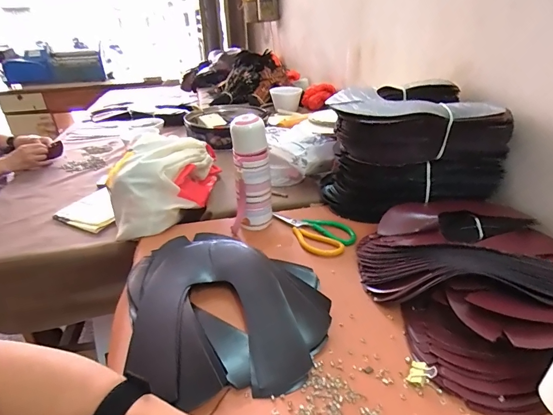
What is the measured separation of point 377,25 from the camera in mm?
1070

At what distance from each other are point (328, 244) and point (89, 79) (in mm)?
2094

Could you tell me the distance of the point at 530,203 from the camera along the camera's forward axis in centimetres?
63.2

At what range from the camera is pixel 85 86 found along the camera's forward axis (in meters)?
2.138

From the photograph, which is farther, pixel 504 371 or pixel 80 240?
pixel 80 240

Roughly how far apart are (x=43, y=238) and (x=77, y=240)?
0.280ft

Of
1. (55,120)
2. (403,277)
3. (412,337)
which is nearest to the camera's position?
(412,337)

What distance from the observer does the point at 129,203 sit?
68.7 centimetres

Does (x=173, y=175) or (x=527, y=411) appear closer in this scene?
(x=527, y=411)

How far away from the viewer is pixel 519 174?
652 millimetres

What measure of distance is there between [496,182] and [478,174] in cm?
3.7

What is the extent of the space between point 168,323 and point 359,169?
430 millimetres

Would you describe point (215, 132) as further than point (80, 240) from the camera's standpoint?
Yes

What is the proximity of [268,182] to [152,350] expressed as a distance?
34.0 cm

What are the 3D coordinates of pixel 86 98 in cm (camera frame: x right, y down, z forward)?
(-114.0, -65.4, 217.6)

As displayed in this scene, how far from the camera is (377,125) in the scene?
610mm

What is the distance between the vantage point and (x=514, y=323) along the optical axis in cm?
42.1

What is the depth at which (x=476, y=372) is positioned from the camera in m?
0.415

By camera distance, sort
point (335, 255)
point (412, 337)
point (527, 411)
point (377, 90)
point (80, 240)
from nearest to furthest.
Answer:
point (527, 411), point (412, 337), point (335, 255), point (377, 90), point (80, 240)

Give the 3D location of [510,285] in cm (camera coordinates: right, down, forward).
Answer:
(28.8, 9.7, 45.2)

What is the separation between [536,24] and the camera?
618 millimetres

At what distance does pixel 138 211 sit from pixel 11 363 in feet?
1.371

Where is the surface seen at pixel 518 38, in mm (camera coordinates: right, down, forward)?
(425, -297, 642)
